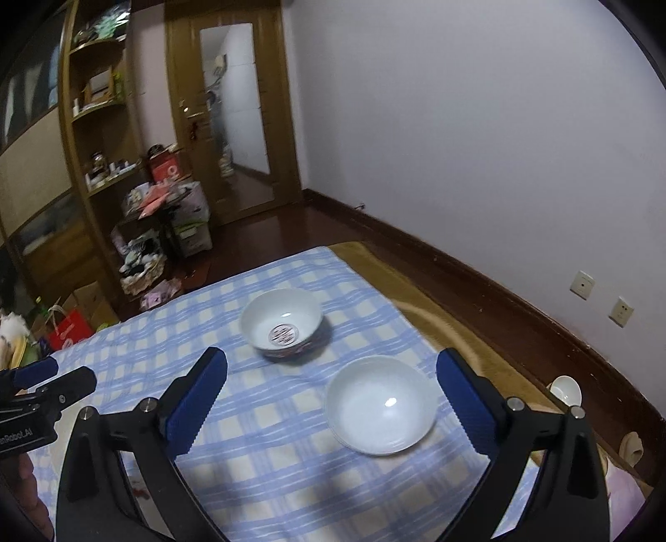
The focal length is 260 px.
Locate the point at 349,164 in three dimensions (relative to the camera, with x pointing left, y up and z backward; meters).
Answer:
(-0.111, 0.727, -1.551)

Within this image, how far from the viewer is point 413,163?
1.117 meters

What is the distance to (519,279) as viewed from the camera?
0.846 meters

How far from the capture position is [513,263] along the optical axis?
852 millimetres

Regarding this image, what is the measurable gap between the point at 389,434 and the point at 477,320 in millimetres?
873

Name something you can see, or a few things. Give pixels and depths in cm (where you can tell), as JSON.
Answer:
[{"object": "white wall", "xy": [458, 146], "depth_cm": 86.6}, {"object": "small white dish", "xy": [566, 390]}]

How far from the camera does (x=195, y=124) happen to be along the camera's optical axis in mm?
1408

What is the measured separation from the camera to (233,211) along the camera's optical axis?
6.346ft

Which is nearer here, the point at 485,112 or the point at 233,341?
the point at 233,341

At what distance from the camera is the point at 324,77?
133.3 cm

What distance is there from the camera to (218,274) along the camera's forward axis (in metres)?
1.358

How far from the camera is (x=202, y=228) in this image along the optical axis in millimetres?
1480

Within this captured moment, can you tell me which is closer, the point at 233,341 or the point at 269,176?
the point at 233,341

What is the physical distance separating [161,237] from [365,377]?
1.604 m

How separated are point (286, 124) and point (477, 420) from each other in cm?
218.1

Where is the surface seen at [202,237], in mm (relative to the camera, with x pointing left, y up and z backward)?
(843, 258, -1511)

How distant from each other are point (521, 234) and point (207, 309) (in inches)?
40.68

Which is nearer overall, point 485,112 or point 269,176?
point 485,112
